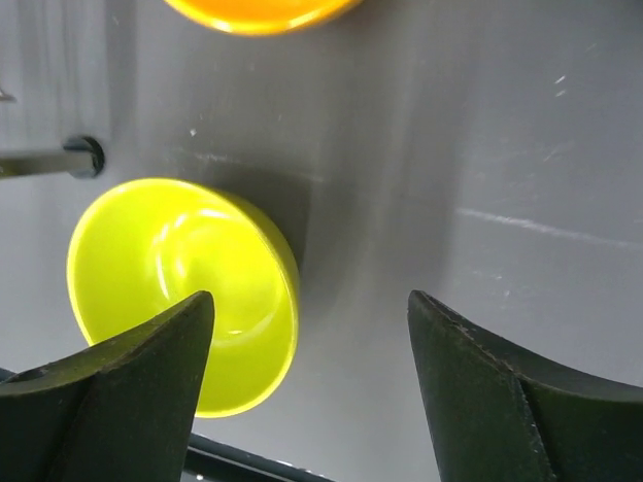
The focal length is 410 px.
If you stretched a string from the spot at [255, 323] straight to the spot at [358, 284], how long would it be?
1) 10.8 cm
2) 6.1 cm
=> 2)
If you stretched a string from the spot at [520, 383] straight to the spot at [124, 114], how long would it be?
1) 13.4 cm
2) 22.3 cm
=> 2)
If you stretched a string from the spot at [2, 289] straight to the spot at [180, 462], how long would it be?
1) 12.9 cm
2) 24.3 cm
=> 2)
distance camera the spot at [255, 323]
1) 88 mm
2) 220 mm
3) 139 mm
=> 2)
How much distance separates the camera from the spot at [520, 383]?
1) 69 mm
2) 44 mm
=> 1)
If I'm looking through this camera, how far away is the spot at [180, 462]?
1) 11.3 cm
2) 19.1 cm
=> 1)
